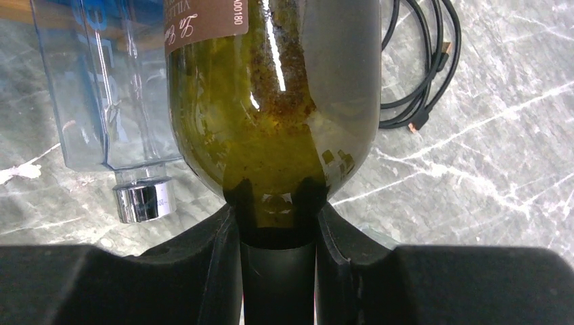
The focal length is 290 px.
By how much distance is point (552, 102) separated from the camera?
35.2cm

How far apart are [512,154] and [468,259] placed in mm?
393

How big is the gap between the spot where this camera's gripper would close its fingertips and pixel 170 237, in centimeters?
15.5

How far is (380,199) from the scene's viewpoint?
305mm

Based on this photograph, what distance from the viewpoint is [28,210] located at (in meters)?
0.228

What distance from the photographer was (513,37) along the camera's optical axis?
32.9 centimetres

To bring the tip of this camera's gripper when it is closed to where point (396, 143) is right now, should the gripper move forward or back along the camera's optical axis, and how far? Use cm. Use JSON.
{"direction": "forward", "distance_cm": 15.5}

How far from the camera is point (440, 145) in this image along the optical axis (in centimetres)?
31.8

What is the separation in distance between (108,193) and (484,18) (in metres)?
0.414

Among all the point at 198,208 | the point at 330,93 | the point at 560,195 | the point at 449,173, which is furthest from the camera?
the point at 560,195

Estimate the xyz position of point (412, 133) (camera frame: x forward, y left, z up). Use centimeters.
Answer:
(30.8, -12.6, 2.9)

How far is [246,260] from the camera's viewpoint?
104mm

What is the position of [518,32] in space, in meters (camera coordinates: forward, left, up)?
(0.330, -0.258, 0.147)

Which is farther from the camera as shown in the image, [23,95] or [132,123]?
[23,95]

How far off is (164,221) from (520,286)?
0.865ft

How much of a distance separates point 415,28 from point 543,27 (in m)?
0.173

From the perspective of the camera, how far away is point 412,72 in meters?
0.300

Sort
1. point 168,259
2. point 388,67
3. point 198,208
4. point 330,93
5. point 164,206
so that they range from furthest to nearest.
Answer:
point 388,67 → point 198,208 → point 164,206 → point 330,93 → point 168,259

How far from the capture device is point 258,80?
8.1 cm

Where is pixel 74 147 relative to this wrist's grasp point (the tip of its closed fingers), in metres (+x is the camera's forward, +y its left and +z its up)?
(0.079, 0.166, 0.029)

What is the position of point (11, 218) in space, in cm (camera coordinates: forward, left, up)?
(22.6, 21.8, -4.5)

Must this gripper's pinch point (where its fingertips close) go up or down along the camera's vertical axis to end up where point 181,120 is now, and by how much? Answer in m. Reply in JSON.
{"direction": "up", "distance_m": 0.031}

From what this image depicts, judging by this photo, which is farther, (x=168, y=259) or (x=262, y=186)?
(x=262, y=186)

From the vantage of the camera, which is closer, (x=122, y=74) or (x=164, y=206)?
(x=164, y=206)

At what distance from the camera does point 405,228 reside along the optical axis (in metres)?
0.316

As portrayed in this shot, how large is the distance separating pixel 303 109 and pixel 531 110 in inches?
15.21

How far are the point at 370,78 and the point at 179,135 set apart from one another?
63 millimetres
